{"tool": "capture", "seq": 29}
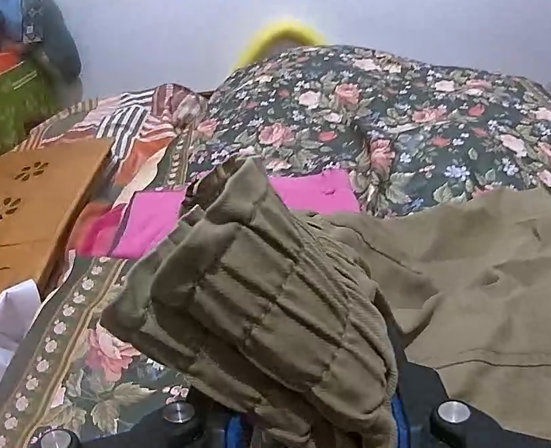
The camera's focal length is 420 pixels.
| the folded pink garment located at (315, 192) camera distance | 46.6 cm. |
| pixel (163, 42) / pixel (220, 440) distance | 167.7 cm. |
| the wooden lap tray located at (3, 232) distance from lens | 56.7 cm. |
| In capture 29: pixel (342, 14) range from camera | 145.6 cm. |
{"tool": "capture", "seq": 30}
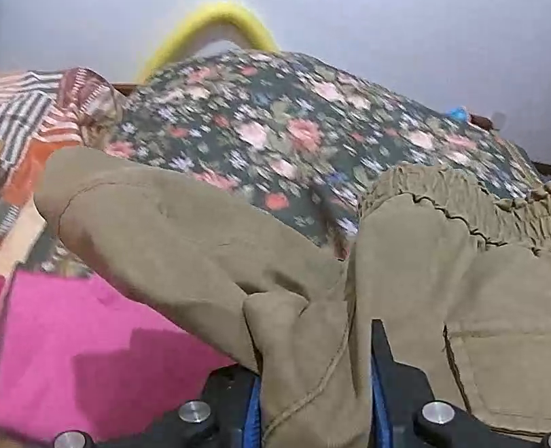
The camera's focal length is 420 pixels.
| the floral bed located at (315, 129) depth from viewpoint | 56.4 cm. |
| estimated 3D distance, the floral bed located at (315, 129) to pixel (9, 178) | 52.2 cm. |
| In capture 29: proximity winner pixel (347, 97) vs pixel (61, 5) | Pixel (347, 97). |
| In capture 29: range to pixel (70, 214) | 60.2 cm. |
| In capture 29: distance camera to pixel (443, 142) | 48.1 cm. |
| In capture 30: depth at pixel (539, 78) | 156.8 cm. |
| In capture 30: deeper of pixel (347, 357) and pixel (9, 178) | Pixel (9, 178). |
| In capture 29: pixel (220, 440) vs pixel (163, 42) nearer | Pixel (220, 440). |
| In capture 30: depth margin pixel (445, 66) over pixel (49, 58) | 25.6 cm. |
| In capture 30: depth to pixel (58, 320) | 29.5 cm. |
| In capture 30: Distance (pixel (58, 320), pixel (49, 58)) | 132.8 cm. |
